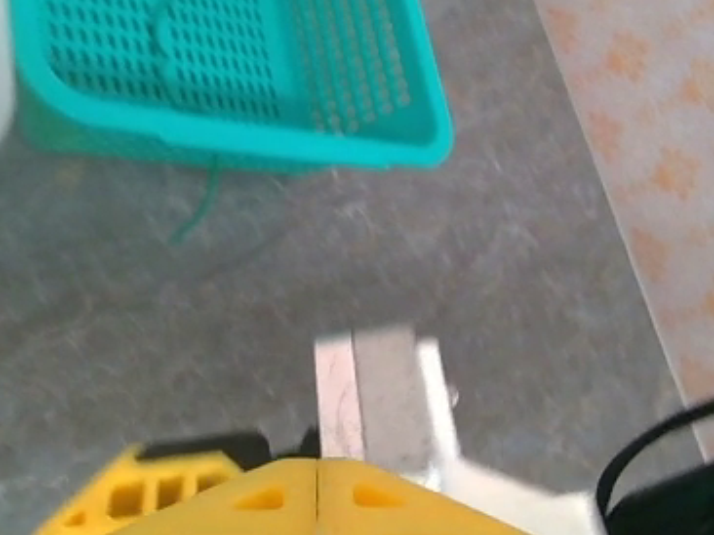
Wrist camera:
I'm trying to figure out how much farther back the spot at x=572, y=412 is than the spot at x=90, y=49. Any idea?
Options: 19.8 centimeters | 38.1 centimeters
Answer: 19.8 centimeters
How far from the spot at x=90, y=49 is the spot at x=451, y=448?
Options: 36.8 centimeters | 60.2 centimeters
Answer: 36.8 centimeters
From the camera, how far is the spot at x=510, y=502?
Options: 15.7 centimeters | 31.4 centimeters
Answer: 15.7 centimeters
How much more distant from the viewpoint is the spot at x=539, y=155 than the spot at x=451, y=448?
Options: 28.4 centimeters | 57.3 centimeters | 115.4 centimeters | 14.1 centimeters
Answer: 57.3 centimeters
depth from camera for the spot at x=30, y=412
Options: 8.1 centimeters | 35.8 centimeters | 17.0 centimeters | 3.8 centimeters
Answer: 35.8 centimeters
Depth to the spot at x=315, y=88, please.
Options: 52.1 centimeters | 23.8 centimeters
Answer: 52.1 centimeters
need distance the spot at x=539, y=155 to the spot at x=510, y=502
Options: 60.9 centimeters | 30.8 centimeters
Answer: 60.9 centimeters
